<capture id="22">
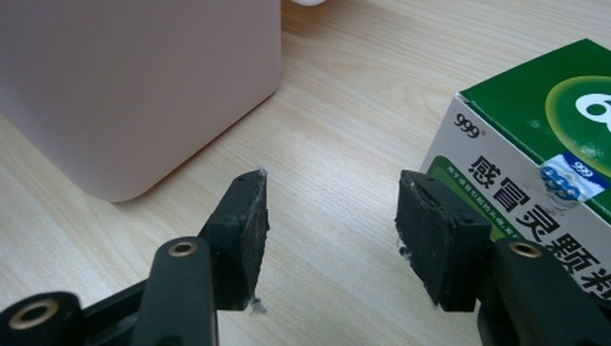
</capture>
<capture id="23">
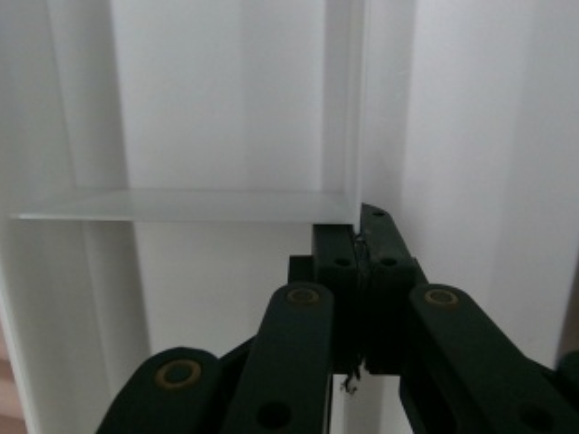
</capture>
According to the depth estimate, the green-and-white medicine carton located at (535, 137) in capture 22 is 10 centimeters from the camera.
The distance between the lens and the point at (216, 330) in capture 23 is 18 centimeters.
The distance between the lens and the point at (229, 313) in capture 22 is 14 centimeters.
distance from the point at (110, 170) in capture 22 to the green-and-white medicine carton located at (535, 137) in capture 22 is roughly 18 centimeters
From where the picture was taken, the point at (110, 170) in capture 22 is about 15 centimeters away.
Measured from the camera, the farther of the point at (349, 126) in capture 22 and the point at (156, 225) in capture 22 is the point at (349, 126) in capture 22.
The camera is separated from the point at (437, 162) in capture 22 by 14 centimeters.
